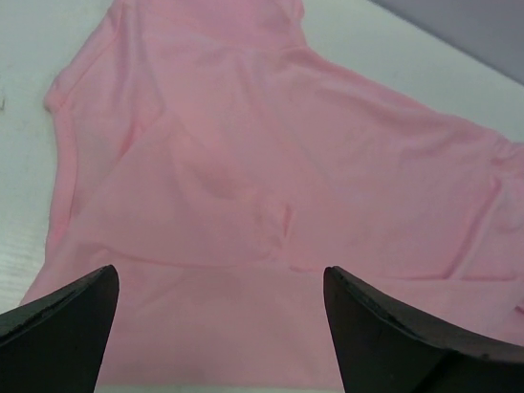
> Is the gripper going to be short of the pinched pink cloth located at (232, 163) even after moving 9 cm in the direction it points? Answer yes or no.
Yes.
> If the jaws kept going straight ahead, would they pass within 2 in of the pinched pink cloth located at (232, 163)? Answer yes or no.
No.
